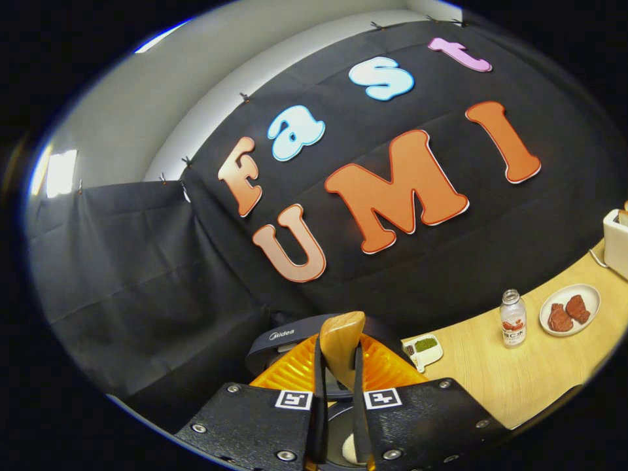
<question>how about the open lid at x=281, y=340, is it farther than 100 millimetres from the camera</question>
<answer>Yes</answer>
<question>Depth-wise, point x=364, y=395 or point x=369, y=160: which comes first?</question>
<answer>Point x=364, y=395</answer>
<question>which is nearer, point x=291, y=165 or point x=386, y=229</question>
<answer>Point x=386, y=229</answer>
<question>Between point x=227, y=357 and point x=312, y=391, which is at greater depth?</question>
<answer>Point x=227, y=357</answer>
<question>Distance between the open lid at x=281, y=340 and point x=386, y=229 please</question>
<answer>Roughly 500 millimetres</answer>
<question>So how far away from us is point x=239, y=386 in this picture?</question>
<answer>Roughly 63 millimetres</answer>
